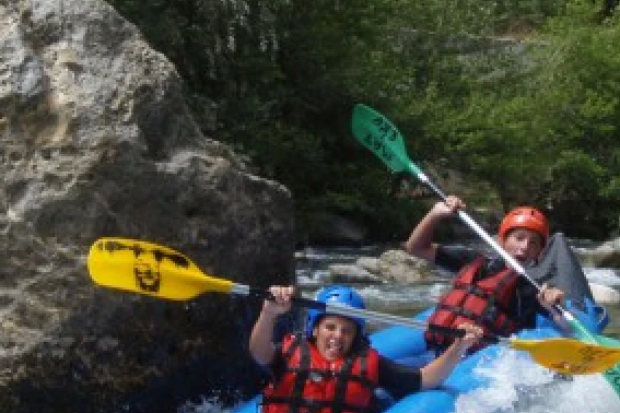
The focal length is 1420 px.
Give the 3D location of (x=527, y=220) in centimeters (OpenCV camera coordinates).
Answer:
(99, 6, 642)

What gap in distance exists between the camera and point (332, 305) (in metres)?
4.96

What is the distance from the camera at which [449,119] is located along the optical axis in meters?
13.7

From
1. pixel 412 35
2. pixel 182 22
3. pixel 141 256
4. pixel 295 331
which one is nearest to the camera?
pixel 141 256

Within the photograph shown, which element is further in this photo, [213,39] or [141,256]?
[213,39]

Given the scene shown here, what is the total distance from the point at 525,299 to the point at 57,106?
8.45ft

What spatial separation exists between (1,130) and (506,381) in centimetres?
221

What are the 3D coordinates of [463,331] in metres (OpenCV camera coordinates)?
(0.57, 0.47, 5.30)

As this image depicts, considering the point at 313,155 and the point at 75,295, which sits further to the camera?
the point at 313,155

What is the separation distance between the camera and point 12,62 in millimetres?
4623

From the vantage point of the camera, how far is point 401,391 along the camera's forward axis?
5184 mm

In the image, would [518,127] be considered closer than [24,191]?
No

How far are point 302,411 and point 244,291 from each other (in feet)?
1.60

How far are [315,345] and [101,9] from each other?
4.55 ft

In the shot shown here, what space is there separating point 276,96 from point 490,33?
12.9 ft

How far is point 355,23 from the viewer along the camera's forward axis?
14.0 m

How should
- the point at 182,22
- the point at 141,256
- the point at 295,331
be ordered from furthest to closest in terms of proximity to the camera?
the point at 182,22 → the point at 295,331 → the point at 141,256

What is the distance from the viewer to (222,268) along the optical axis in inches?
197

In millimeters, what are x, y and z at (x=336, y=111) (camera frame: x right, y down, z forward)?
(255, -916, 13753)

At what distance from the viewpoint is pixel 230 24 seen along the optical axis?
12.3 m

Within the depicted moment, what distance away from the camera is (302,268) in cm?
1125

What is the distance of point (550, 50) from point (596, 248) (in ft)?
9.64

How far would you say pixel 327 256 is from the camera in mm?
12259
